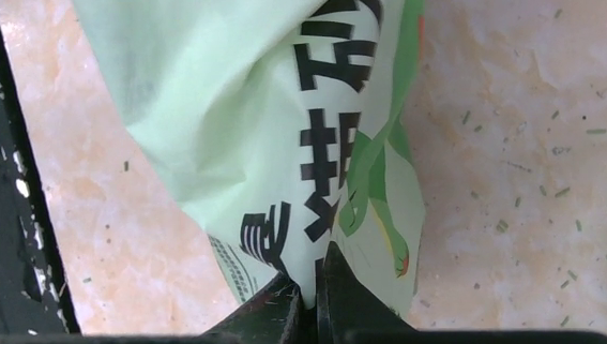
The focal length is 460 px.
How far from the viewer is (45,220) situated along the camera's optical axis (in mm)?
302

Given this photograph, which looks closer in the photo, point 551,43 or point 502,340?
point 502,340

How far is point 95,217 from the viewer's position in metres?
0.297

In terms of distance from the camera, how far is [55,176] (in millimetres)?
298

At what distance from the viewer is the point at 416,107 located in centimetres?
26.1

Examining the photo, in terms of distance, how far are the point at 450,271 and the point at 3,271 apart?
28.3cm

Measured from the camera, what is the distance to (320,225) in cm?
9.8

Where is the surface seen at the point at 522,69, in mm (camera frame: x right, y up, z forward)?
(122, 57, 250)

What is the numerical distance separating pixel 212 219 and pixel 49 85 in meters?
0.227

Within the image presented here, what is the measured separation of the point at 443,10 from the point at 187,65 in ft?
0.644

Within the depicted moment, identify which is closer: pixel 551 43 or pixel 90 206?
pixel 551 43

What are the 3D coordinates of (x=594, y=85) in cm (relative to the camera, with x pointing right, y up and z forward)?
(16.0, 4.8, 24.5)

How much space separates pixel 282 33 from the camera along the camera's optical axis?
0.091 meters

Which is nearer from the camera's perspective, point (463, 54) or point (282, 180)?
point (282, 180)

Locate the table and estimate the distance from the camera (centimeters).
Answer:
(562, 139), 25.0 centimeters

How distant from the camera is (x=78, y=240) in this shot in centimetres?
30.0

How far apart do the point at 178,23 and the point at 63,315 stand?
0.890 feet

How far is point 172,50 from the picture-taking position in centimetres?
10.3
